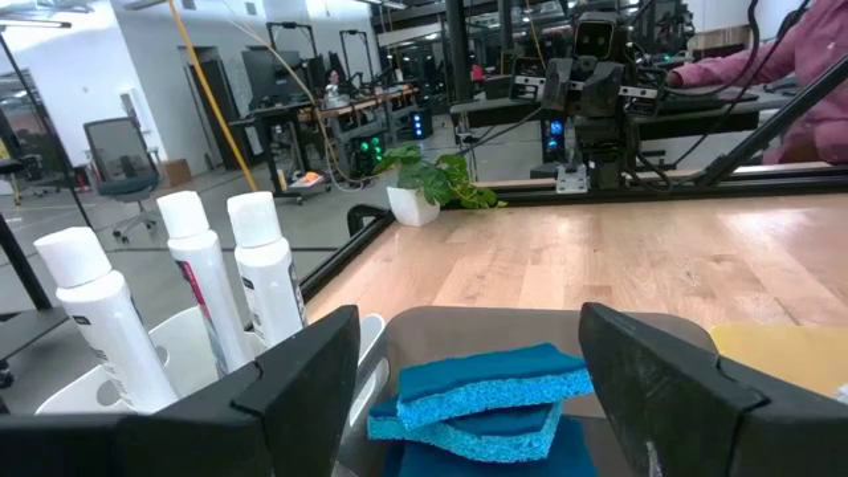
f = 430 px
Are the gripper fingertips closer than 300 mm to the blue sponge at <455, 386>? Yes
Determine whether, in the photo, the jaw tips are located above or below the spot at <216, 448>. The jaw tips appear above the spot at <216, 448> in the photo.
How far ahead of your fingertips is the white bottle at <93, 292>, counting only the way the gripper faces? Roughly 115 mm ahead of the tips.
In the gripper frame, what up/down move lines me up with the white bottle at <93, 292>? Move 51 mm down.
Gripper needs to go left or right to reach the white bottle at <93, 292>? I'm going with left.
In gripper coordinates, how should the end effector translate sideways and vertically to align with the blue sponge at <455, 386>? It's 5 mm right and 98 mm down.
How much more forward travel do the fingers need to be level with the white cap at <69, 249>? Still 122 mm.
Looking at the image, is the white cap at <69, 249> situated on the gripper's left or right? I'd say left.
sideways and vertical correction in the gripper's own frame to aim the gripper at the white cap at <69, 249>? It's 208 mm left and 28 mm down in the gripper's frame.
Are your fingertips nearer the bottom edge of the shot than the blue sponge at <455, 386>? No.
